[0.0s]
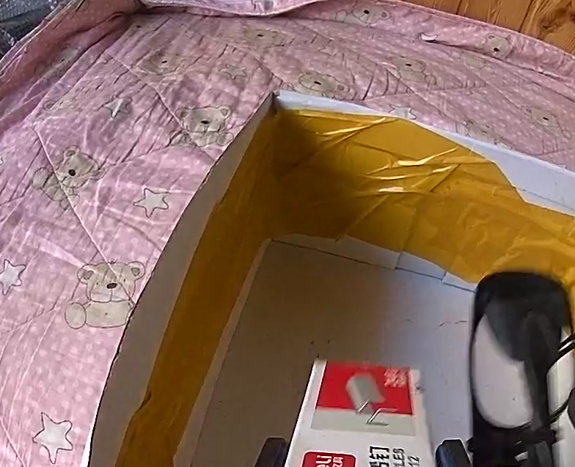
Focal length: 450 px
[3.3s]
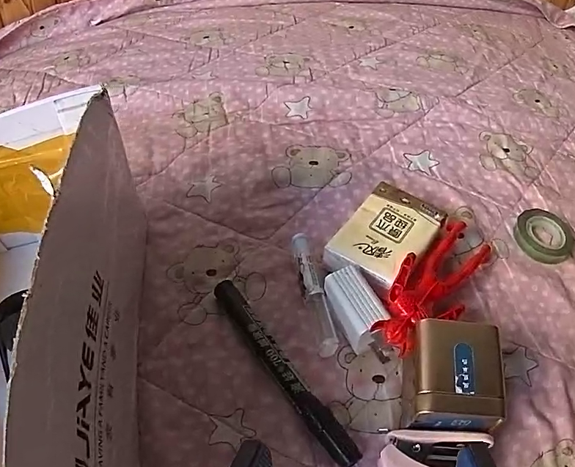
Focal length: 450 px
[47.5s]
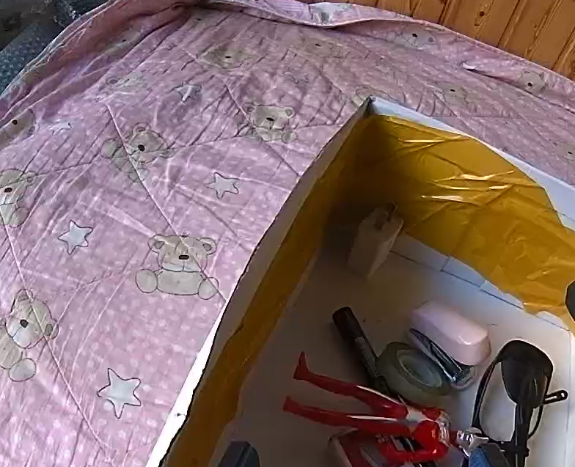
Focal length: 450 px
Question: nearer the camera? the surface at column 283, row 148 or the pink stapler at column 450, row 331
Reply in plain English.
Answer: Comparing the surface at column 283, row 148 and the pink stapler at column 450, row 331, the smaller distance from the camera belongs to the pink stapler at column 450, row 331.

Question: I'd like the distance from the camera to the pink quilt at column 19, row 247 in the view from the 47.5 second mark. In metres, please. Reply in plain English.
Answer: From where the picture was taken, the pink quilt at column 19, row 247 in the view from the 47.5 second mark is about 0.310 metres away.

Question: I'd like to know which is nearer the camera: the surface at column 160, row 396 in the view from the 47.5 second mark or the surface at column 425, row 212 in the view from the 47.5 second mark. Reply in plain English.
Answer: Measured from the camera, the closer of the surface at column 160, row 396 in the view from the 47.5 second mark and the surface at column 425, row 212 in the view from the 47.5 second mark is the surface at column 160, row 396 in the view from the 47.5 second mark.

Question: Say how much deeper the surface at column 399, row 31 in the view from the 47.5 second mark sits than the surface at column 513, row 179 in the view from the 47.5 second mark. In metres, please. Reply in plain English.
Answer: From the camera, the surface at column 399, row 31 in the view from the 47.5 second mark is more distant than the surface at column 513, row 179 in the view from the 47.5 second mark by 0.340 metres.

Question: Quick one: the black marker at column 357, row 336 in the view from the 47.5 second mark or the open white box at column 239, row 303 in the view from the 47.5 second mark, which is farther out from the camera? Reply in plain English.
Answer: Comparing the black marker at column 357, row 336 in the view from the 47.5 second mark and the open white box at column 239, row 303 in the view from the 47.5 second mark, the more distant object is the black marker.

